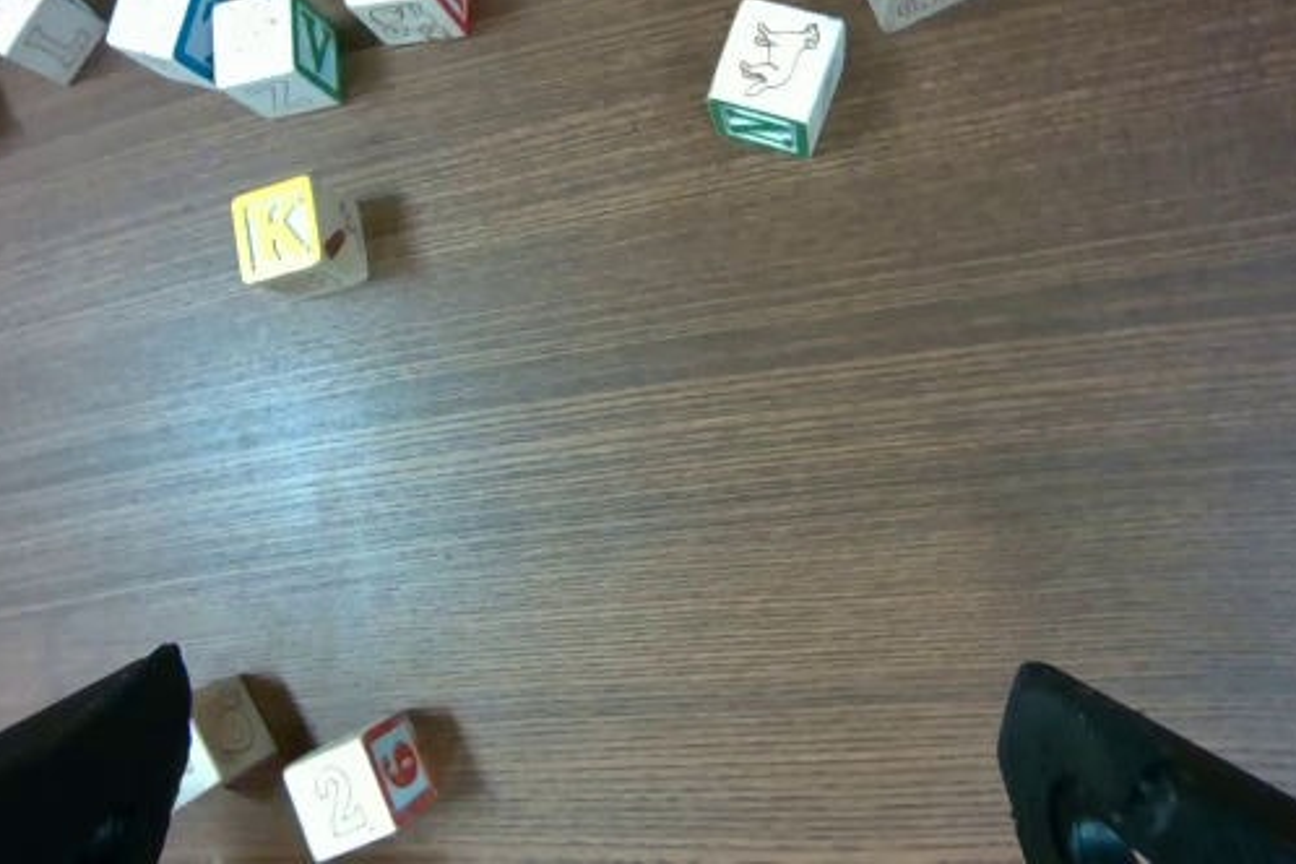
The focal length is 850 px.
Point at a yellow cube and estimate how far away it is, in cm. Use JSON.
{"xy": [300, 243], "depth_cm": 26.6}
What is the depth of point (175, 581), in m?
0.30
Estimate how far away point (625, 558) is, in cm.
26.3
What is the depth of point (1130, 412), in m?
0.23
